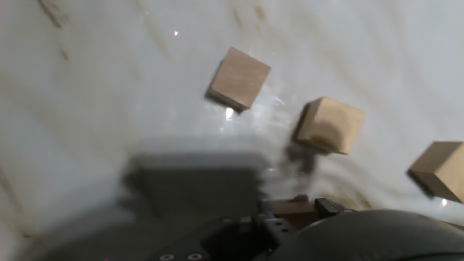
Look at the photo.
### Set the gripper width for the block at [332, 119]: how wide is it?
Around 0.036 meters

